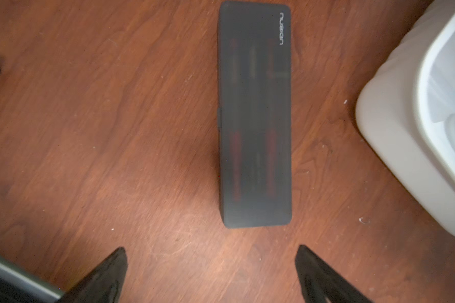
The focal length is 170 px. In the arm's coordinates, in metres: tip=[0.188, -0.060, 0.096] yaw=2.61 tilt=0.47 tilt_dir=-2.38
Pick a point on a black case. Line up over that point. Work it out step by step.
Black case: pixel (254, 35)
Spot straight below the gripper: (201, 202)
Error right in the image ≈ 0.051 m
Error up in the image ≈ 0.159 m
Image right, in the arm's axes = (cos(yaw), sin(yaw)) = (cos(2.61), sin(2.61)) = (-0.862, 0.507)
Image up, in the arm's axes = (-sin(yaw), cos(yaw)) = (-0.507, -0.862)
Move = error right * image right + error up * image up = 0.051 * (-0.862, 0.507) + 0.159 * (-0.507, -0.862) = (-0.125, -0.111) m
New position = tip + move = (0.188, -0.060) + (-0.125, -0.111) = (0.063, -0.171) m
Length of the move = sqrt((-0.125)^2 + (-0.111)^2) = 0.167 m
Lined up before moving (within 0.02 m)? 0.167 >= 0.02, so no
